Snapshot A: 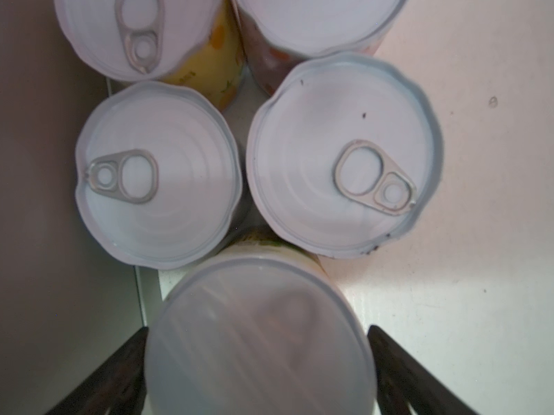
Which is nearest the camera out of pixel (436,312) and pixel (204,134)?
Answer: pixel (204,134)
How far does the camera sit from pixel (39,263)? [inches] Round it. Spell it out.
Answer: four inches
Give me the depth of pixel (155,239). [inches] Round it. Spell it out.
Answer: four inches
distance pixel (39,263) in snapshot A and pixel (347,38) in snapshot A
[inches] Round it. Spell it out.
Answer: six inches
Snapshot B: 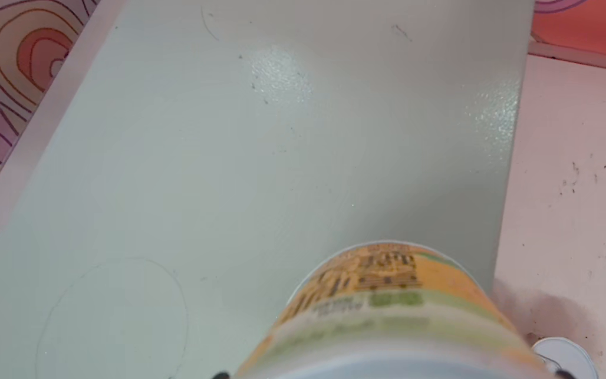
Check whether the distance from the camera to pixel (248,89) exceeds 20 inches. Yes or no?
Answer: no
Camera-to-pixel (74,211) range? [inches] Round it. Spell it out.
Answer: eight inches
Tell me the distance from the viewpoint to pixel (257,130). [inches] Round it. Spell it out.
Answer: seven inches
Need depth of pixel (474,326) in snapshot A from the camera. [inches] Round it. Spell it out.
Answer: six inches
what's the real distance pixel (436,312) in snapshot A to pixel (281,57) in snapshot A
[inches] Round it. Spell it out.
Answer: seven inches
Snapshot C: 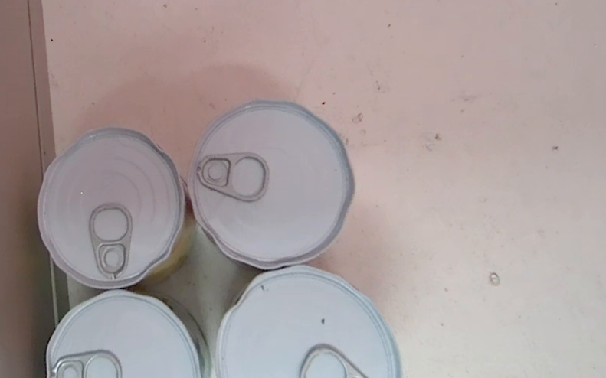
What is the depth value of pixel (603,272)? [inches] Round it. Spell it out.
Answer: thirteen inches
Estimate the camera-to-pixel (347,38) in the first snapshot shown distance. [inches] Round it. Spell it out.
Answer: four inches
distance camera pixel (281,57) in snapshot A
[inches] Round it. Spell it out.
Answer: four inches
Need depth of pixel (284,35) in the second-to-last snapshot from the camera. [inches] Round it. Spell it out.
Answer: eight inches
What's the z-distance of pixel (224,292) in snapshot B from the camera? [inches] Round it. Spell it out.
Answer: seven inches
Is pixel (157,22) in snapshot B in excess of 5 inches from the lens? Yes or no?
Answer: yes
